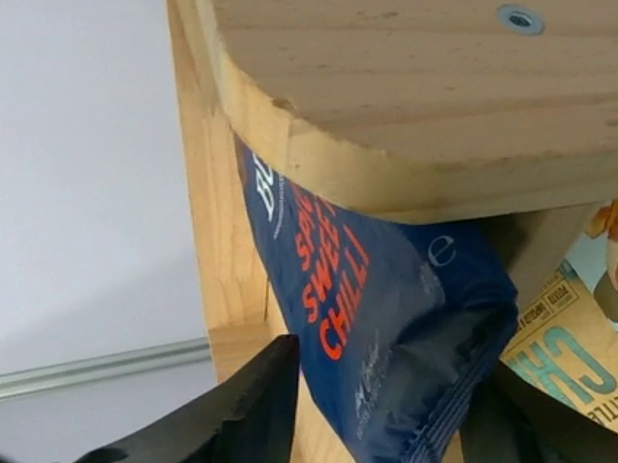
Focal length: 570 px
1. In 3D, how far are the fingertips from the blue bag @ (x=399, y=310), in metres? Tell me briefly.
Estimated at 0.050 metres.
